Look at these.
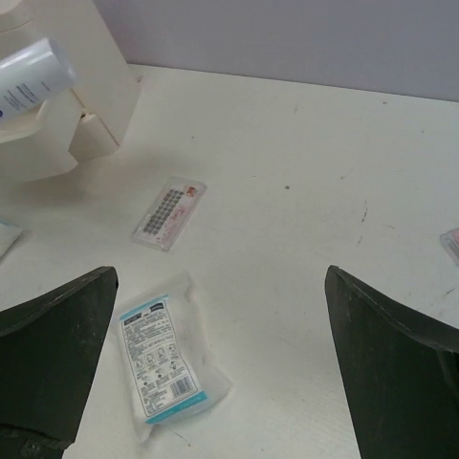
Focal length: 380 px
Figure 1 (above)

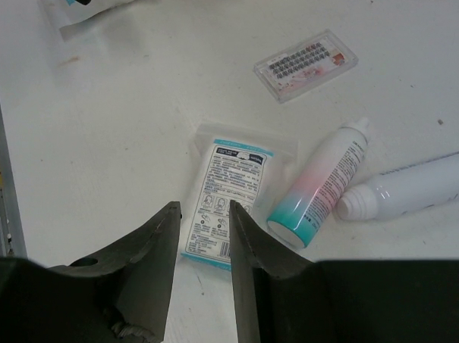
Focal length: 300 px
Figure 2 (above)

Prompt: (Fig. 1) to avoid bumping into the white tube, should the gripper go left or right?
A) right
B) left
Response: A

